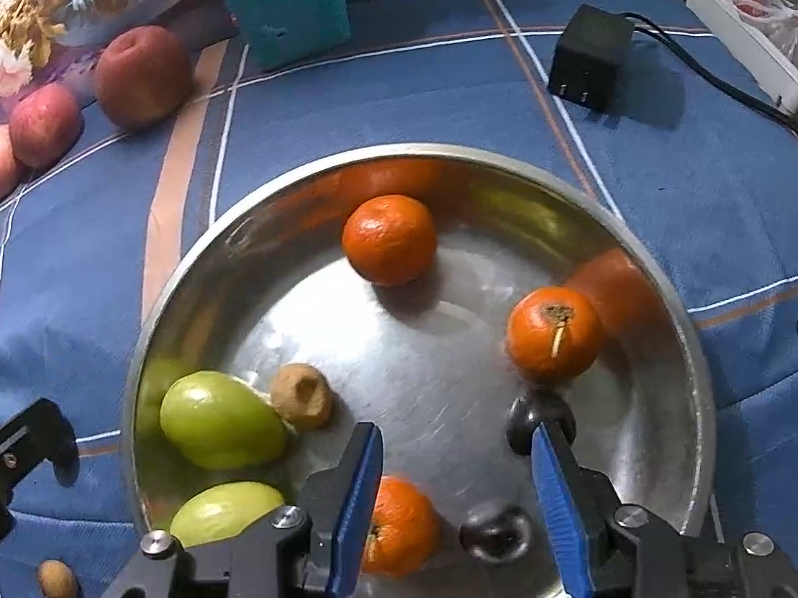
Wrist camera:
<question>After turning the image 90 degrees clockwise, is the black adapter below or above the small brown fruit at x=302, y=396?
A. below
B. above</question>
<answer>A.</answer>
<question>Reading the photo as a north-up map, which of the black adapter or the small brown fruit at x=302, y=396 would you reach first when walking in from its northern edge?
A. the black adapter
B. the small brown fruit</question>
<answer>A.</answer>
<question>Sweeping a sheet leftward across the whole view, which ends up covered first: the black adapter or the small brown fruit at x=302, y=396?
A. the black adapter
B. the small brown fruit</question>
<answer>A.</answer>
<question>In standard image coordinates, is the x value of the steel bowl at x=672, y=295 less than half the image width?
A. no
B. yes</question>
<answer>A.</answer>
